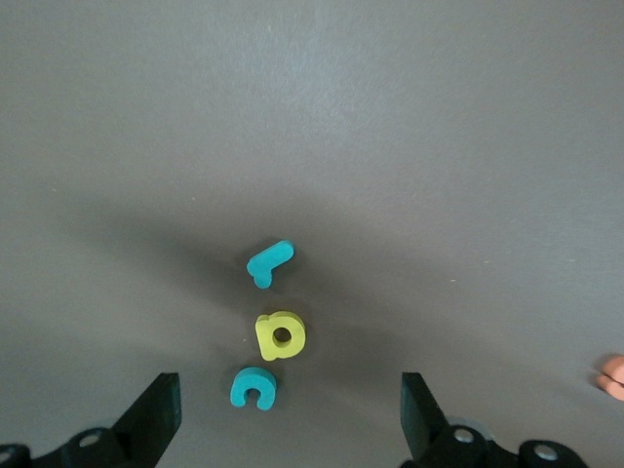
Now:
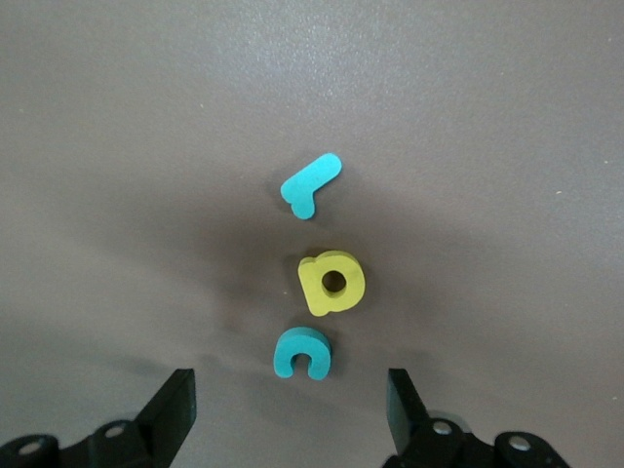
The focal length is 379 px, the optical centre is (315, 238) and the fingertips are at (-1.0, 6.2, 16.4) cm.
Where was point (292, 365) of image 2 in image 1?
[245, 397]
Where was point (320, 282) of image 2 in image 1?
[271, 335]
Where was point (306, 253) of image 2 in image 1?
[264, 310]
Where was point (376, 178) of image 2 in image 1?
[320, 261]
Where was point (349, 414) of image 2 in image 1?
[287, 438]
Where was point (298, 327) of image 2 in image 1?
[252, 367]
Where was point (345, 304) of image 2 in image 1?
[289, 353]
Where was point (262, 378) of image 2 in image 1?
[220, 406]
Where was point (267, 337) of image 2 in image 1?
[227, 374]
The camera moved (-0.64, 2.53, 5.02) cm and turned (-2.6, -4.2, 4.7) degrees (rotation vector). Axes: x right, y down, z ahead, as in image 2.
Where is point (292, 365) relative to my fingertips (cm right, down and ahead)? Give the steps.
Match in image 1: (245, 397)
Lens distortion: small
With the camera's turn undone = (245, 397) rotated by (2.6, 4.2, -4.7) degrees = (287, 380)
Shift in y = 380 − 365 = 15 px
Pixels from centre = 380 − 238 = 142 px
Depth = (focal length × move down − pixels from centre × move ahead) / shift = (379 × 2.53 − 142 × 5.02) / 15 = (958.87 − 712.84) / 15 = 246.03 / 15 = 16.4 cm
Right of the camera = (x − centre x) × depth / focal length = (292 − 315) × 16.4 / 379 = -1.0 cm
Down from the camera = (y − centre y) × depth / focal length = (365 − 238) × 16.4 / 379 = 5.5 cm
From the fingertips = (right, down, depth) − fingertips = (-1.0, 5.5, 16.4) − (-1.0, 6.2, 16.4) = (0.0, -0.7, 0.0) cm
Between the fingers? yes
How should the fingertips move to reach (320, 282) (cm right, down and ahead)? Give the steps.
Match in image 1: (271, 335)
Lens distortion: small
With the camera's turn undone = (271, 335) rotated by (2.6, 4.2, -4.7) degrees = (307, 319)
Shift in y = 319 − 282 = 37 px
Pixels from centre = 319 − 238 = 81 px
Depth = (focal length × move down − pixels from centre × move ahead) / shift = (379 × 2.53 − 81 × 5.02) / 37 = (958.87 − 406.62) / 37 = 552.25 / 37 = 14.9 cm
Right of the camera = (x − centre x) × depth / focal length = (320 − 315) × 14.9 / 379 = 0.2 cm
Down from the camera = (y − centre y) × depth / focal length = (282 − 238) × 14.9 / 379 = 1.7 cm
From the fingertips = (right, down, depth) − fingertips = (0.2, 1.7, 14.9) − (-1.0, 6.2, 16.4) = (1.2, -4.5, -1.5) cm
Between the fingers? no
